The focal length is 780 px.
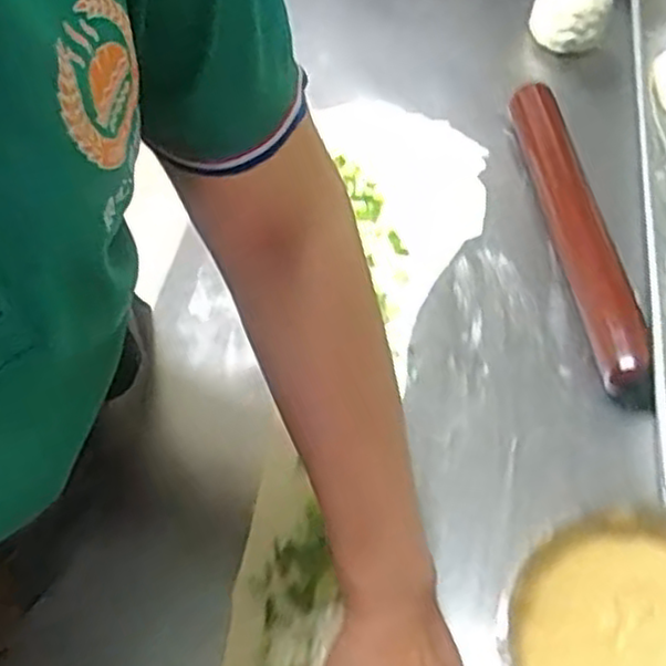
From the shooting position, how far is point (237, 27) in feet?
0.982

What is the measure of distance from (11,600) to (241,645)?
136mm

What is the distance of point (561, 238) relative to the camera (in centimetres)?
64.3

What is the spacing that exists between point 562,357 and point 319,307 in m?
0.275

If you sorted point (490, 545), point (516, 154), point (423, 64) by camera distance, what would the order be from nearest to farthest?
point (490, 545) < point (516, 154) < point (423, 64)

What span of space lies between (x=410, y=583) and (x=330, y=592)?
3.01 inches

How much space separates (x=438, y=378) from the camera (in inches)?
23.24

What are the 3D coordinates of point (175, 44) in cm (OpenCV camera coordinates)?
(-5.8, -10.6, 28.8)

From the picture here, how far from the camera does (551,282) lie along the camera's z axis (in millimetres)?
642

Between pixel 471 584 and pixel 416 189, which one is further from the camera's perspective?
pixel 416 189

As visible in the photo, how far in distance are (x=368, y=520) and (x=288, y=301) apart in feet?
0.392

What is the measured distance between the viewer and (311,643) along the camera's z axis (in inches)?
18.27

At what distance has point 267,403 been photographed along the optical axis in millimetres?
570

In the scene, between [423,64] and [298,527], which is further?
[423,64]

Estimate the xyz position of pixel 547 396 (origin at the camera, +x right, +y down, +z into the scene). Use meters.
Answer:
(0.157, 0.047, 0.578)

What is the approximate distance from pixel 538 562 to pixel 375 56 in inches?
22.92

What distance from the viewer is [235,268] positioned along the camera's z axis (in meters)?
0.392

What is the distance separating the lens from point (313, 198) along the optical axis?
376 mm

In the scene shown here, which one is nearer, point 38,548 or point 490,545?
point 38,548

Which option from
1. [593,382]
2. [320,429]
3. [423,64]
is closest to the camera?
[320,429]

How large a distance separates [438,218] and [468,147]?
0.102 meters

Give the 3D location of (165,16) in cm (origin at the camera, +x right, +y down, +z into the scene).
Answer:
(-6.0, -11.3, 27.9)

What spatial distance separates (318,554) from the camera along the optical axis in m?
0.498
